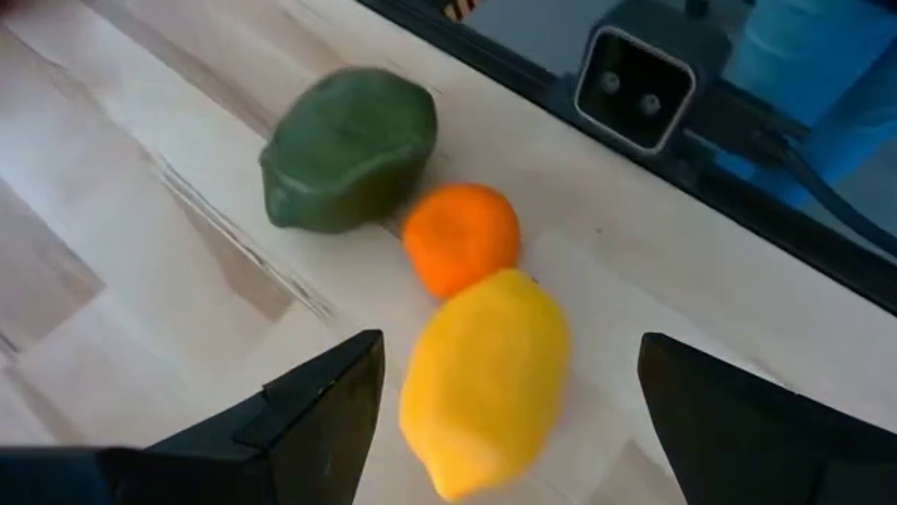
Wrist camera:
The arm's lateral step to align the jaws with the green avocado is 0.053 m left.
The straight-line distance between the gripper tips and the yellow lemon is 0.020 m.
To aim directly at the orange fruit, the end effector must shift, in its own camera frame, up.
